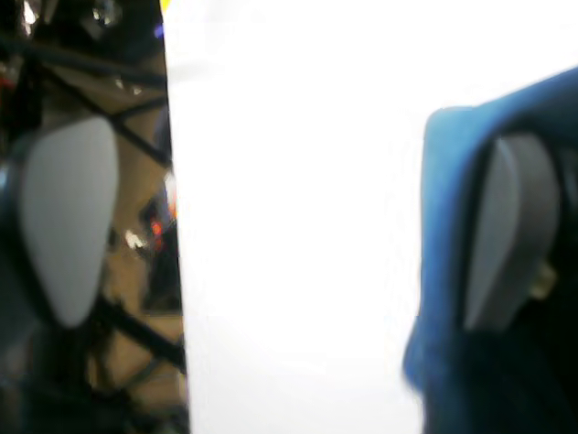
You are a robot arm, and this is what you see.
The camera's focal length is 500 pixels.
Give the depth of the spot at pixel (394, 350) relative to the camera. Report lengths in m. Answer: Depth: 0.236 m.
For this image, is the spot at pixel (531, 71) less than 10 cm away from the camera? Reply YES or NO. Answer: NO
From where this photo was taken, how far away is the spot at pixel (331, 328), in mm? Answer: Looks like 276 mm.
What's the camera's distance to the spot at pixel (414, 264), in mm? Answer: The camera is 230 mm from the spot at pixel (414, 264).
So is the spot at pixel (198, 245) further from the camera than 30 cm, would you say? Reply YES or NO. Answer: YES
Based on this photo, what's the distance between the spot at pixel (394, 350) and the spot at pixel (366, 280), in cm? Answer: They're about 3.7 cm apart.
